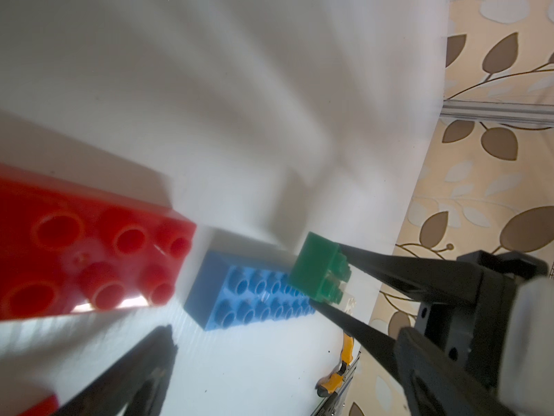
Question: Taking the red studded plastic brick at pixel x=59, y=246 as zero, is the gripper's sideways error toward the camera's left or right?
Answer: Right

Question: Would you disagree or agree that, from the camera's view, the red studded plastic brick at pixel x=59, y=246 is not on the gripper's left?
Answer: Disagree

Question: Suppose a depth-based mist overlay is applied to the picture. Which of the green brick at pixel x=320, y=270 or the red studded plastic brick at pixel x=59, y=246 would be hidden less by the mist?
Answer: The red studded plastic brick

